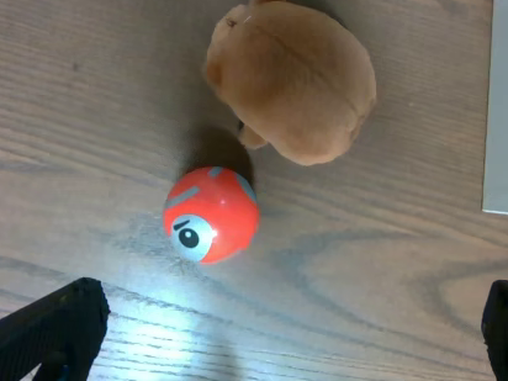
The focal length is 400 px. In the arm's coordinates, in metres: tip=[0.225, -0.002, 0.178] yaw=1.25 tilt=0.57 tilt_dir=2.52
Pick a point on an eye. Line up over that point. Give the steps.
Eye: pixel (194, 233)
Spot straight below the gripper: (241, 237)
Offset right in the image ≈ -0.026 m
Offset up in the image ≈ 0.003 m
Image right, in the arm's axes = (cos(yaw), sin(yaw)) = (cos(1.25), sin(1.25)) = (0.315, 0.949)
Image up, in the arm's axes = (-sin(yaw), cos(yaw)) = (-0.949, 0.315)
Move = offset right × image right + offset up × image up = -0.026 × (0.315, 0.949) + 0.003 × (-0.949, 0.315) = (-0.011, -0.024) m
Goal = tip + move = (0.225, -0.002) + (-0.011, -0.024) = (0.214, -0.026) m
Distance to move = √((-0.011)² + (-0.024)²) = 0.026 m
Already lined up (within 0.02 m)? 0.026 ≥ 0.02, so no
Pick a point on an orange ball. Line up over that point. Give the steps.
Orange ball: pixel (210, 212)
Spot straight below the gripper: (241, 237)
Offset right in the image ≈ -0.017 m
Offset up in the image ≈ 0.014 m
Image right, in the arm's axes = (cos(yaw), sin(yaw)) = (cos(1.25), sin(1.25)) = (0.315, 0.949)
Image up, in the arm's axes = (-sin(yaw), cos(yaw)) = (-0.949, 0.315)
Move = offset right × image right + offset up × image up = -0.017 × (0.315, 0.949) + 0.014 × (-0.949, 0.315) = (-0.019, -0.012) m
Goal = tip + move = (0.225, -0.002) + (-0.019, -0.012) = (0.206, -0.014) m
Distance to move = √((-0.019)² + (-0.012)²) = 0.022 m
Already lined up (within 0.02 m)? 0.022 ≥ 0.02, so no
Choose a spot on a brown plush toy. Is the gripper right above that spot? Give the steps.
Brown plush toy: pixel (290, 70)
Spot straight below the gripper: (241, 237)
Offset right in the image ≈ 0.023 m
Offset up in the image ≈ 0.091 m
Image right, in the arm's axes = (cos(yaw), sin(yaw)) = (cos(1.25), sin(1.25)) = (0.315, 0.949)
Image up, in the arm's axes = (-sin(yaw), cos(yaw)) = (-0.949, 0.315)
Move = offset right × image right + offset up × image up = 0.023 × (0.315, 0.949) + 0.091 × (-0.949, 0.315) = (-0.079, 0.050) m
Goal = tip + move = (0.225, -0.002) + (-0.079, 0.050) = (0.146, 0.048) m
Distance to move = √((-0.079)² + 0.050²) = 0.093 m
Lined up (within 0.02 m)? 0.093 ≥ 0.02, so no
